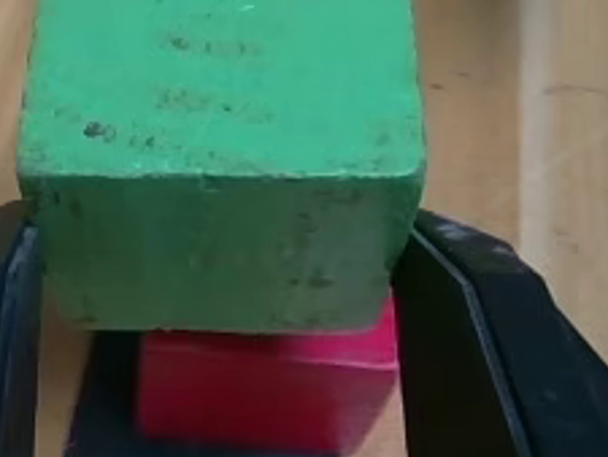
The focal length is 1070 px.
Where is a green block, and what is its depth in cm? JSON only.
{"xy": [220, 123], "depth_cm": 10.5}
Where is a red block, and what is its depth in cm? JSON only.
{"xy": [233, 390], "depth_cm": 17.3}
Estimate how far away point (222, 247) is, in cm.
11.4
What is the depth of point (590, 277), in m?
0.21
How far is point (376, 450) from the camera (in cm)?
19.3
